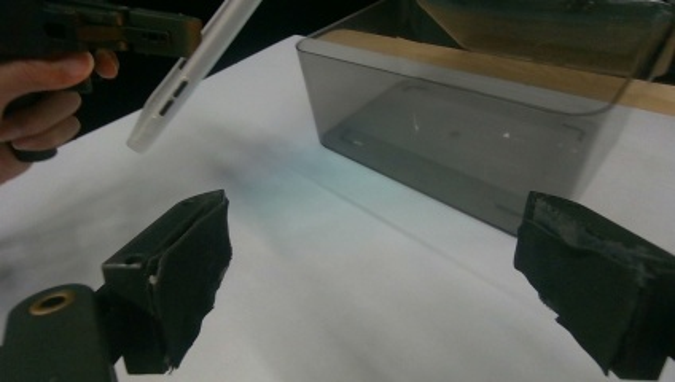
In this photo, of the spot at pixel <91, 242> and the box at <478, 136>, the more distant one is the spot at pixel <91, 242>.
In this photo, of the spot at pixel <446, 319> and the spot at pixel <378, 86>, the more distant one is the spot at pixel <378, 86>.
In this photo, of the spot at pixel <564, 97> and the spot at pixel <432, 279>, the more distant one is the spot at pixel <564, 97>.
